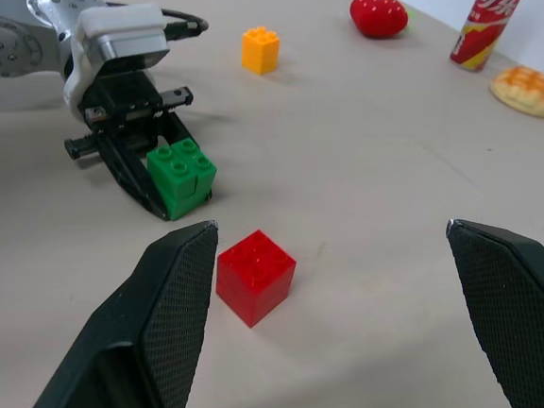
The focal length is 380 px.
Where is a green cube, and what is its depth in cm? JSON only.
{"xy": [181, 171], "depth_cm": 22.9}
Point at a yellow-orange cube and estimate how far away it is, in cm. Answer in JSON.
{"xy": [261, 42], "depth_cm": 40.1}
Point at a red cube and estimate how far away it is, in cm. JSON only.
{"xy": [255, 277], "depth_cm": 18.4}
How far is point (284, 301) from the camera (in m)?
0.221
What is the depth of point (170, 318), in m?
0.066
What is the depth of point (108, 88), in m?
0.241
